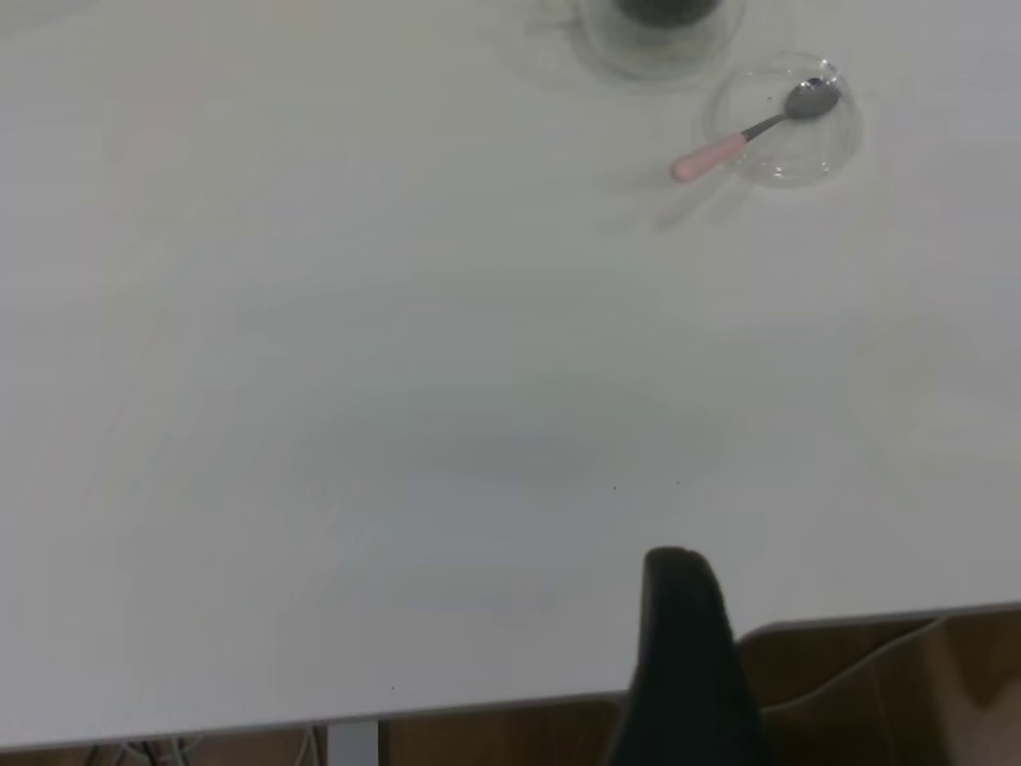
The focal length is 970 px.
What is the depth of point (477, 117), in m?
0.591
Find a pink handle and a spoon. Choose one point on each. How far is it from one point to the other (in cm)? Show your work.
Pink handle: pixel (693, 166), depth ≈ 56.2 cm
Spoon: pixel (814, 96), depth ≈ 58.6 cm
Offset across the image ≈ 8.9 cm
Depth offset = 58.6 - 56.2 = 2.4 cm
Straight-line distance = sqrt(offset across the image^2 + depth offset^2) = sqrt(8.9^2 + 2.4^2) = 9.2 cm
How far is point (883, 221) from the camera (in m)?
0.551
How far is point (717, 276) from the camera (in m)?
0.539
